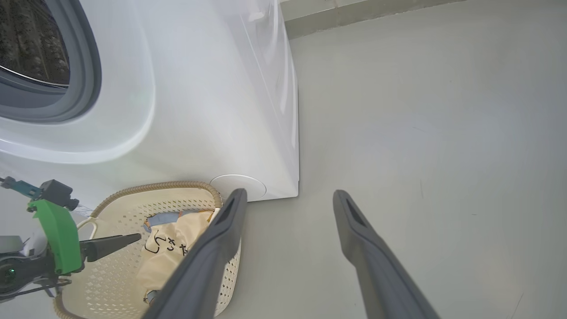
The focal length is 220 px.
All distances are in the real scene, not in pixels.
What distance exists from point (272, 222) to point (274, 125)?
0.720 feet

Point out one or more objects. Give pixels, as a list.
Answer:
- drum (28, 39)

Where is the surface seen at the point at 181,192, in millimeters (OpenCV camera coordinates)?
(-187, 62, 399)

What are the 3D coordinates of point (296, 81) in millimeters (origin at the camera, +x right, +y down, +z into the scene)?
(39, -236, 657)

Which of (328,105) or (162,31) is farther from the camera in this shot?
(328,105)

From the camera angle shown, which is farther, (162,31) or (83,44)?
(83,44)

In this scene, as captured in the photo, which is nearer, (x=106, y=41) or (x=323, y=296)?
(x=106, y=41)

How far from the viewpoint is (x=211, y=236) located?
68 millimetres

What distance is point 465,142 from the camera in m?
0.42

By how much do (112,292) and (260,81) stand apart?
0.48 metres

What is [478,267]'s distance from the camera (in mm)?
308

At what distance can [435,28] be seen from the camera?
652mm

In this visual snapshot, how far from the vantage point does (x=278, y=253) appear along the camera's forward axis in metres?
0.40

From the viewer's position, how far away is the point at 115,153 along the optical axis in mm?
344

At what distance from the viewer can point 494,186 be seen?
1.193 ft

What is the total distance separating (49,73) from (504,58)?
1.00m

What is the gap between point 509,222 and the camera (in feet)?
1.07

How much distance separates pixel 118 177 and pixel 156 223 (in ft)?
0.40
